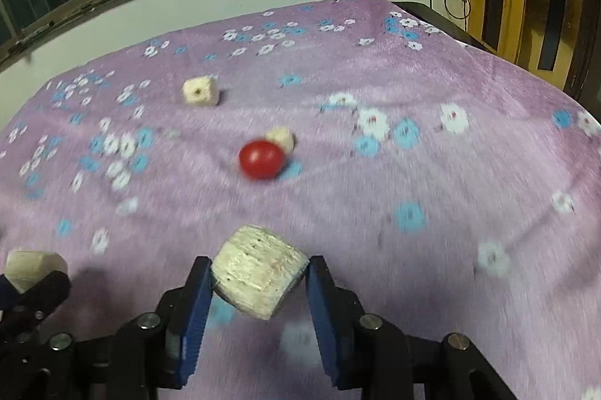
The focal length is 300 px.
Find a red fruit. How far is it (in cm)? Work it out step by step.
Pixel: (262, 159)
Edges: (239, 159), (285, 159)
Apparent size = 285 - 239 = 46 px
Actual size: about 3.0 cm
Depth = focal length * actual size / apparent size = 300 * 3.0 / 46 = 19.6 cm
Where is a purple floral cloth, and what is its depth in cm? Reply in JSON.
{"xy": [455, 192], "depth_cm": 15.9}
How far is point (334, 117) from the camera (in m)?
0.22
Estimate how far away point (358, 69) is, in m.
0.27
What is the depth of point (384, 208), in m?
0.17
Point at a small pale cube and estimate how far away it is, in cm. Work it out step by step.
Pixel: (256, 267)
Edges: (222, 247), (288, 293)
Apparent size = sqrt((288 - 222)^2 + (293 - 247)^2) = 80 px
Actual size: about 2.9 cm
Depth = focal length * actual size / apparent size = 300 * 2.9 / 80 = 10.9 cm
